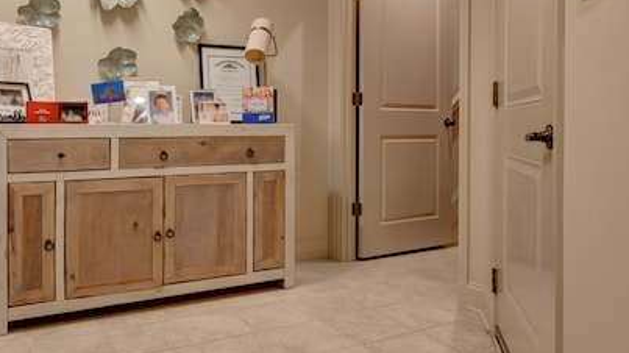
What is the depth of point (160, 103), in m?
2.789
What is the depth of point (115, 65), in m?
2.945
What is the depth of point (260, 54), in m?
3.023
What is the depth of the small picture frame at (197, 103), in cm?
302.5
